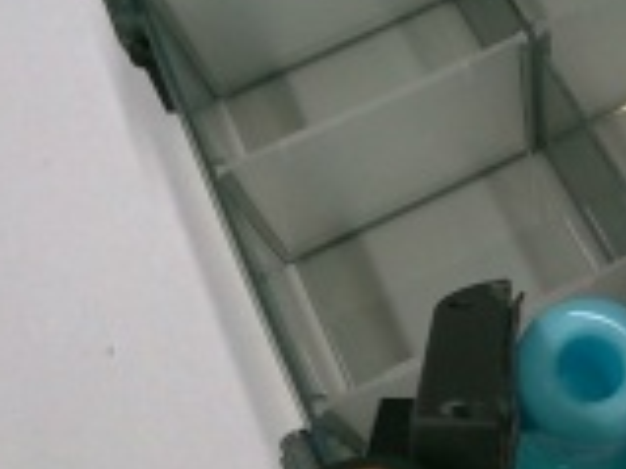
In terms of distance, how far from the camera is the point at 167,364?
0.195 meters

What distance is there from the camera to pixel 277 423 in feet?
0.599

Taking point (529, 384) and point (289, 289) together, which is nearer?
point (529, 384)

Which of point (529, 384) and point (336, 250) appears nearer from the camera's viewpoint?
point (529, 384)

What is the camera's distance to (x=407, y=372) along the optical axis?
128 mm

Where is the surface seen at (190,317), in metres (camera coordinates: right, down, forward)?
(-0.026, 0.019, 0.198)

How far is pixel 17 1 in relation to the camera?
9.87 inches

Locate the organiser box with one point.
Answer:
[612,112]

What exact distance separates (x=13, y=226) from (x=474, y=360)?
0.165 m

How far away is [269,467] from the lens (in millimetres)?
179

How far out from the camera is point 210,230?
0.676 feet

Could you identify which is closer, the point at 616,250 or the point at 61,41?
the point at 616,250

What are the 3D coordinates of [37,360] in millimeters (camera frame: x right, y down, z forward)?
(-59, 28, 204)

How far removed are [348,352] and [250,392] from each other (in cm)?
2.2

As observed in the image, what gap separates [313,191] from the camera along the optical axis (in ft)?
0.574

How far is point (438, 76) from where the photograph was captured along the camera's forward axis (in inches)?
6.21

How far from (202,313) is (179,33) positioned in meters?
0.061

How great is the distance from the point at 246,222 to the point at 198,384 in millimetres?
43
